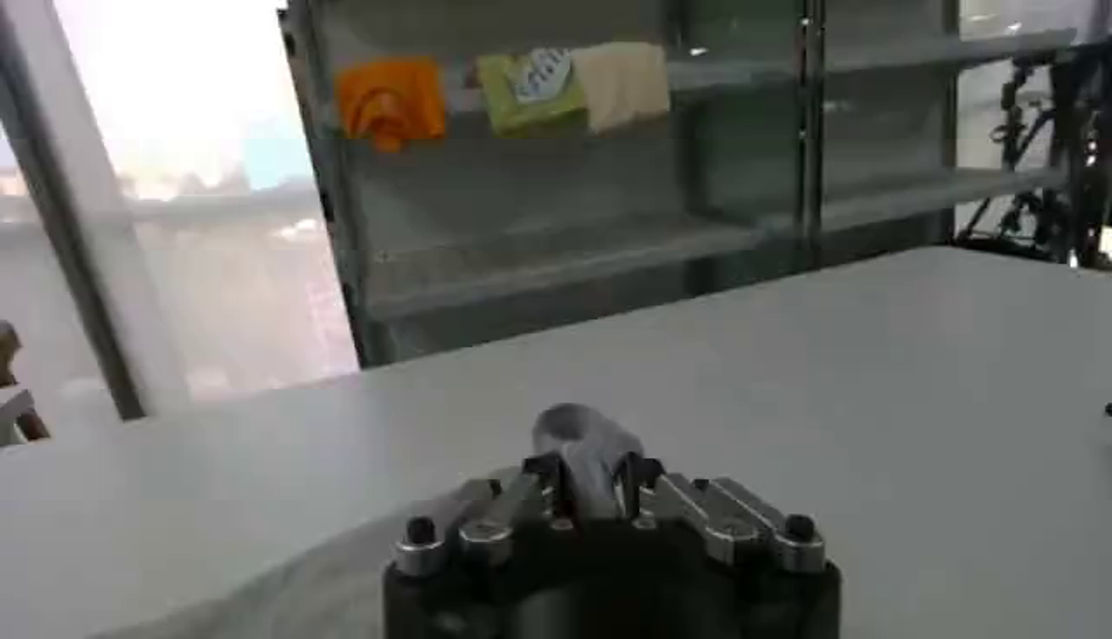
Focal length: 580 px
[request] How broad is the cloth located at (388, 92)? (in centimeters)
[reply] around 18 centimeters
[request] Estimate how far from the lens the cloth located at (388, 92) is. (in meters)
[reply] around 1.01 meters
